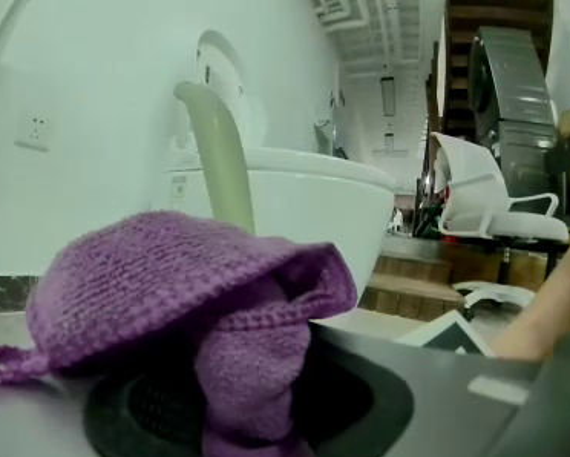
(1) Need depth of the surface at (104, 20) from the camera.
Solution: 37.9 cm
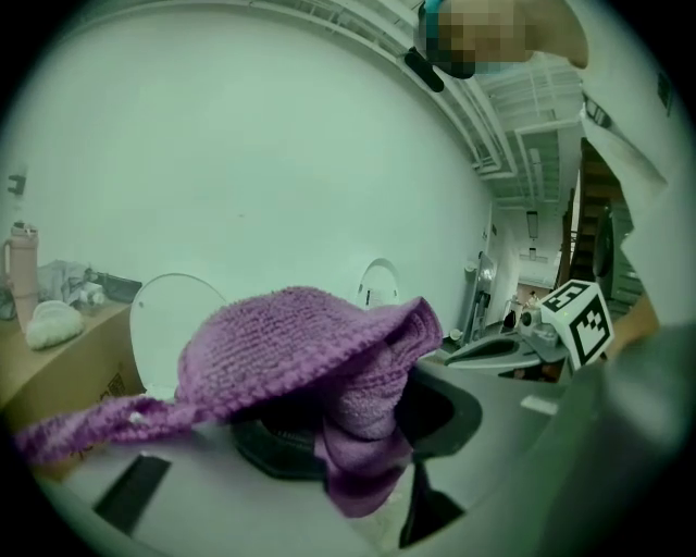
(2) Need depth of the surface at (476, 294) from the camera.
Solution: 155.0 cm
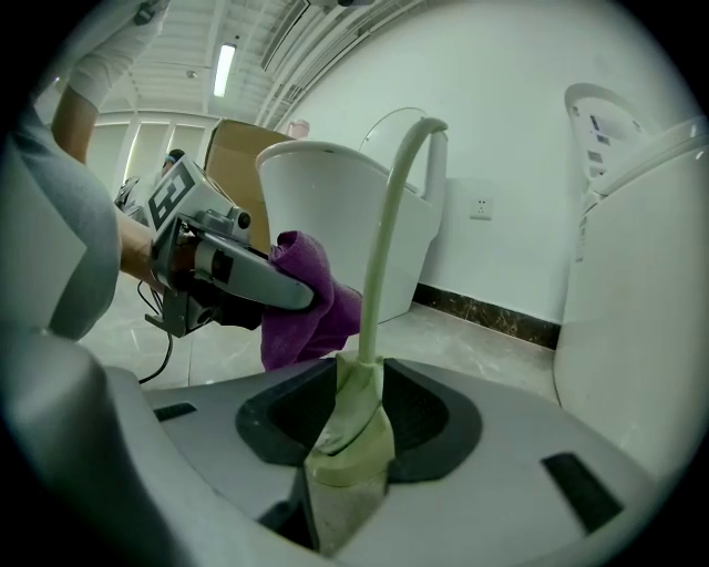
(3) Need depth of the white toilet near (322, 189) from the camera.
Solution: 28.9 cm
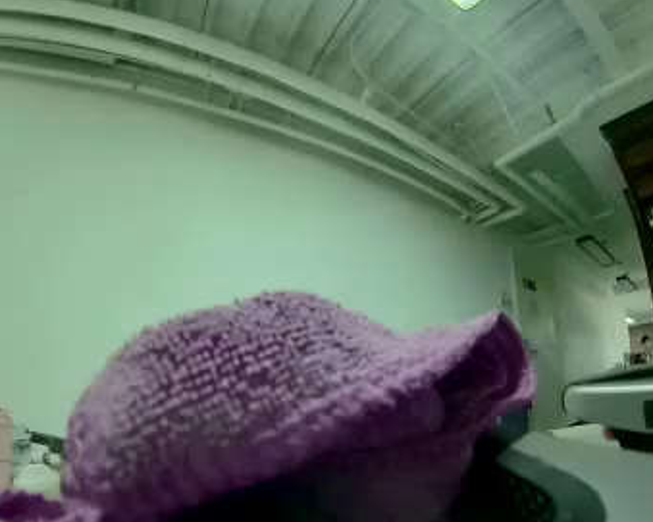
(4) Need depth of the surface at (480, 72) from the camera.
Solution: 149.0 cm
